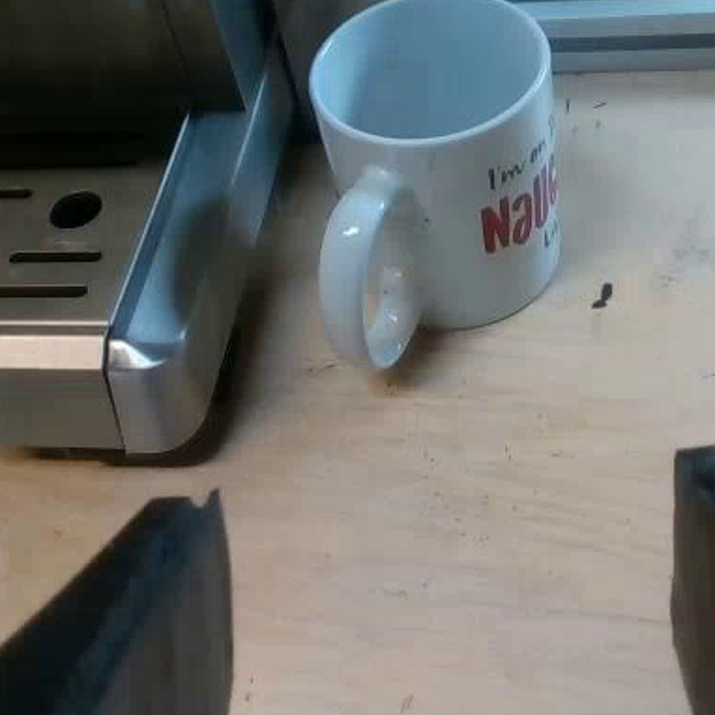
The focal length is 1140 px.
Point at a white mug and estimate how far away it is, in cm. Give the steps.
Pixel: (433, 83)
Opposite edges: (336, 183), (557, 173)
Size in pixels = sqrt((557 - 336)**2 + (183 - 173)**2) = 221 px
True size ~ 7.7 cm
Depth = focal length * true size / size in pixels = 1140 * 7.7 / 221 = 39.7 cm
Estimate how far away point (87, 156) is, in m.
0.43
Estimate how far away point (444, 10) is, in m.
0.41
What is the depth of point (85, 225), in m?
0.41
